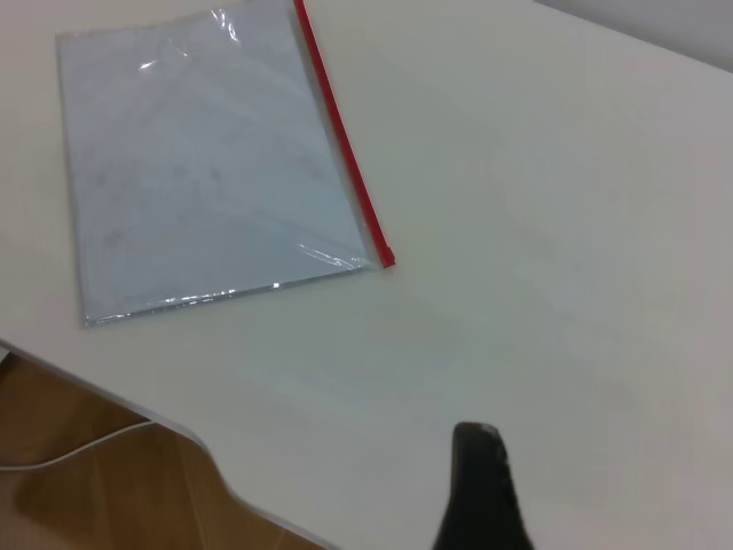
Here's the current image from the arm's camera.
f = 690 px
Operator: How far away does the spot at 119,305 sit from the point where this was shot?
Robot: Somewhere near 0.521 m.
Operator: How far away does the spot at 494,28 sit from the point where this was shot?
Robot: Somewhere near 0.723 m.
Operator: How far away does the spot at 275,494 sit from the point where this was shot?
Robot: Somewhere near 0.455 m.
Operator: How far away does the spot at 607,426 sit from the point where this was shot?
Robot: Somewhere near 0.498 m.
